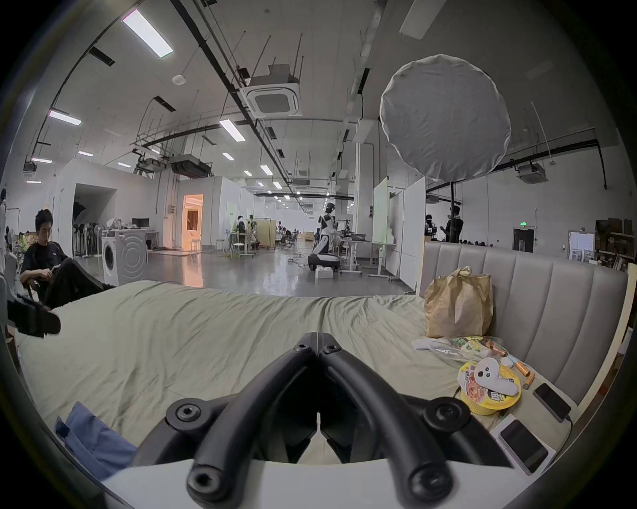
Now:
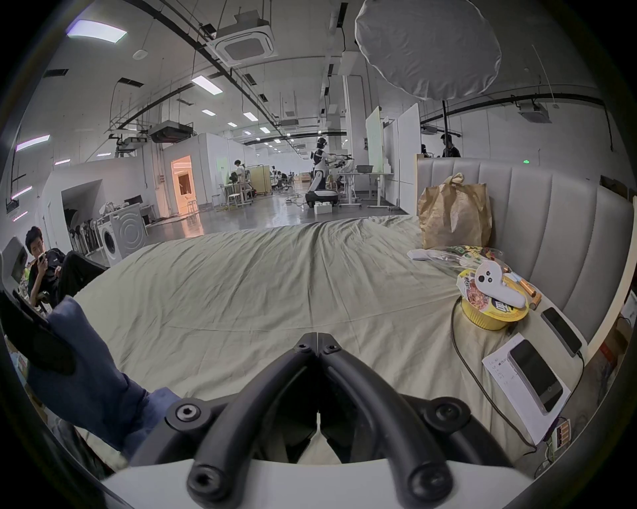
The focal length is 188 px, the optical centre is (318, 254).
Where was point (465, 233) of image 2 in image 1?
[468, 322]
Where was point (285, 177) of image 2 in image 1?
[290, 234]
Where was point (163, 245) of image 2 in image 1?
[164, 286]
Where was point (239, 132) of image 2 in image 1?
[252, 181]
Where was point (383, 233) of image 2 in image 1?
[388, 317]
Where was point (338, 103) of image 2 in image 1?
[349, 169]
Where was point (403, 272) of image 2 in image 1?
[408, 364]
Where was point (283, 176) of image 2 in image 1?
[287, 233]
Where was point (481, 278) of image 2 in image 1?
[480, 374]
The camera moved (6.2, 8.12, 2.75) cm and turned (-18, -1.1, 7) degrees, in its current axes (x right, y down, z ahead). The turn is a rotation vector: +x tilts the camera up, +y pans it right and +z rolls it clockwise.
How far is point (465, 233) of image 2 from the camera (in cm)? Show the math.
In image 1: (468, 322)
Lens distortion: too large to triangulate
Depth by eye ≈ 48.6 cm
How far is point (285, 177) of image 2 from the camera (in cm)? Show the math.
In image 1: (290, 234)
Lens distortion: small
Without the rotation = (290, 234) rotated by (18, 1.1, -7) degrees = (285, 174)
Disparity in y = 174 - 177 = -3 px, too small to triangulate
Depth by eye ≈ 652.9 cm
